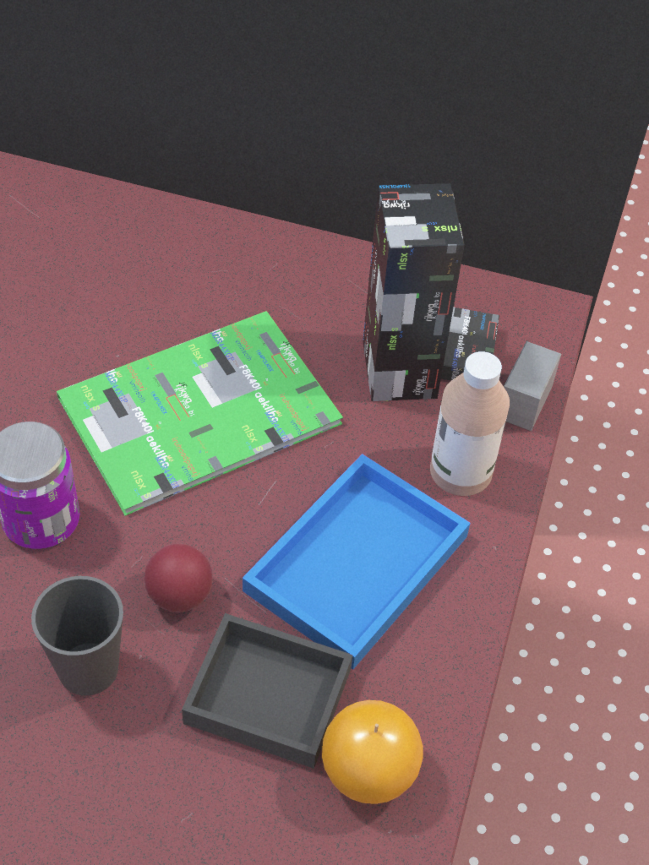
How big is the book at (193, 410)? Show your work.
Physical span ≈ 22.3 cm
Opposite edges: (90, 454), (304, 363)
Span in the image = √((304 - 90)² + (454 - 363)²) = 233 px
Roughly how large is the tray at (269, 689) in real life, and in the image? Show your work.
Physical span ≈ 11.2 cm
Opposite edges: (201, 666), (333, 712)
Span in the image = √((333 - 201)² + (712 - 666)²) = 140 px
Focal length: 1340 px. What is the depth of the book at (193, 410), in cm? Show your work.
Distance from the camera = focal length × physical span / span in the image = 1340 × 22.3 / 233 = 128.2 cm
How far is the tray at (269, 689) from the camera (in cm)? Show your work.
Distance from the camera = focal length × physical span / span in the image = 1340 × 11.2 / 140 = 107.2 cm
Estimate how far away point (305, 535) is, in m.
1.171
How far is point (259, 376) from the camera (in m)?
1.270
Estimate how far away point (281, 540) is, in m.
1.145
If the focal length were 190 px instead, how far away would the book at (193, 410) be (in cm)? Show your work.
Distance from the camera = focal length × physical span / span in the image = 190 × 22.3 / 233 = 18.2 cm
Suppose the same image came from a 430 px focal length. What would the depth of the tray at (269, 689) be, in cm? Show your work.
Distance from the camera = focal length × physical span / span in the image = 430 × 11.2 / 140 = 34.4 cm
